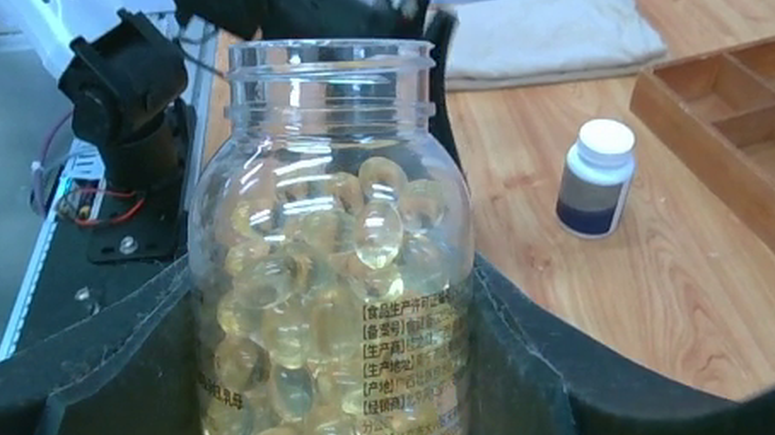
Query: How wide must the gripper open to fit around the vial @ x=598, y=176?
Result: Roughly 4.7 centimeters.
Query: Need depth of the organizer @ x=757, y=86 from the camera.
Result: Approximately 59.7 centimeters.
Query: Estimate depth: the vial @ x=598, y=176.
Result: Around 48.5 centimeters.
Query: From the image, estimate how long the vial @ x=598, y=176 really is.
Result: That's around 9.4 centimeters.
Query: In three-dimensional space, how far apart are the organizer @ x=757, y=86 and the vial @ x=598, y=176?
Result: Looks like 23.1 centimeters.
